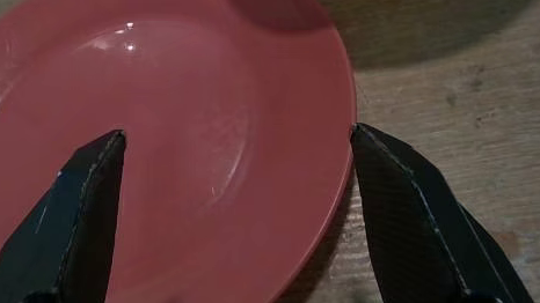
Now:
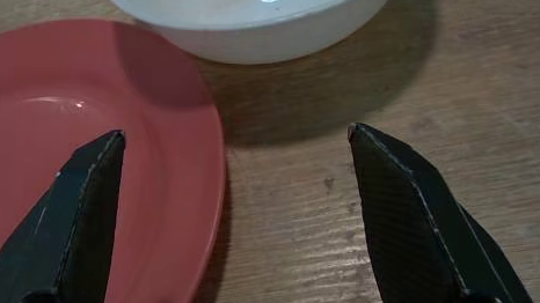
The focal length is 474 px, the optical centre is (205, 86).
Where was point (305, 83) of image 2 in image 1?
[415, 8]
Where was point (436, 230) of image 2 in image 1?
on the gripper
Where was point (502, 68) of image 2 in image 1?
out of view
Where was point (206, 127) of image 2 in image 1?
[328, 48]
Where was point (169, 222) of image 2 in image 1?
[302, 135]
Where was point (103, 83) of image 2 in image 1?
[207, 12]
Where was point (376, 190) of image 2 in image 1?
on the gripper
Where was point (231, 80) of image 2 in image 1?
[337, 7]
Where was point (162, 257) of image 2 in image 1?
[301, 165]
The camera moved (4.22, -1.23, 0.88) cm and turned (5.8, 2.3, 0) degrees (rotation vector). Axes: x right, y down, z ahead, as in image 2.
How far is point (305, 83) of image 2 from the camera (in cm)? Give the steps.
Same point in image 1: (415, 8)
Lens distortion: small
With the camera's turn undone = (415, 8) rotated by (-5.8, -2.3, 0) degrees = (390, 58)
Disparity in x = 390 - 305 = 85 px
Pixels from centre = 390 - 205 = 185 px
Depth = (focal length * move right - pixels from centre * move ahead) / disparity = (474 * 4.22 - 185 * 0.88) / 85 = (2000.28 - 162.8) / 85 = 1837.48 / 85 = 21.6 cm
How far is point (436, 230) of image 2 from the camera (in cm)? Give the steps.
Same point in image 1: it moves with the camera, so can't triangulate
Depth ≈ 7.1 cm
